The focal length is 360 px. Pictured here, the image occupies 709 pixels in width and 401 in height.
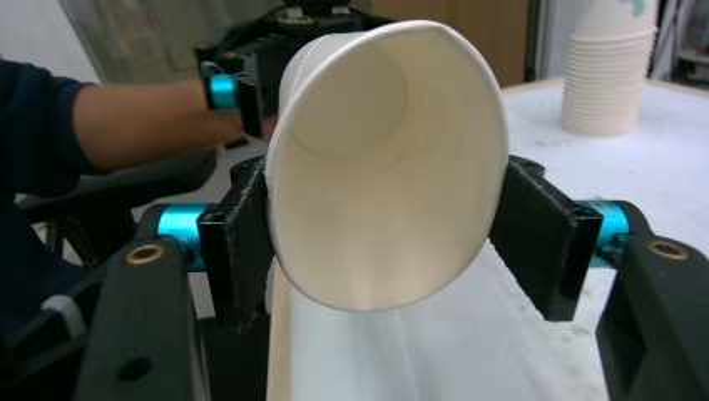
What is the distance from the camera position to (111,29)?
1890 millimetres

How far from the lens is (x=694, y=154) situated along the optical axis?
1.079 feet

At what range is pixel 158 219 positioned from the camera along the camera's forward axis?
8.2cm

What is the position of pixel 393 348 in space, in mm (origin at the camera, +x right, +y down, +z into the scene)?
(23, 86, 210)

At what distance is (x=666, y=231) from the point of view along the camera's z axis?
253 mm

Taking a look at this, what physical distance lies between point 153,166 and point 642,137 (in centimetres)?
54.3

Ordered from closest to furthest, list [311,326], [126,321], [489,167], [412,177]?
1. [126,321]
2. [489,167]
3. [412,177]
4. [311,326]

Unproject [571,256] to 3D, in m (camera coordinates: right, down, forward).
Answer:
(0.044, 0.012, 0.074)

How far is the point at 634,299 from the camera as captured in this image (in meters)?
0.063

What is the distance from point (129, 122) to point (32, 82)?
8.5 cm

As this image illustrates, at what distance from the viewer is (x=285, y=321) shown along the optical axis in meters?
0.243

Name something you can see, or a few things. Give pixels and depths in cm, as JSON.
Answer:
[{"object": "cup", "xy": [393, 167], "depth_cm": 14.9}]

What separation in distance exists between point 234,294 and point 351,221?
63 millimetres

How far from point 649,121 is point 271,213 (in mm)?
479

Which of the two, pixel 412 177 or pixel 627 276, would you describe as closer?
pixel 627 276

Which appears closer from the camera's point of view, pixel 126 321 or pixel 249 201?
pixel 126 321

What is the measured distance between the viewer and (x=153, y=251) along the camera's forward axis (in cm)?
7.0

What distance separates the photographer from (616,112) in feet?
1.233
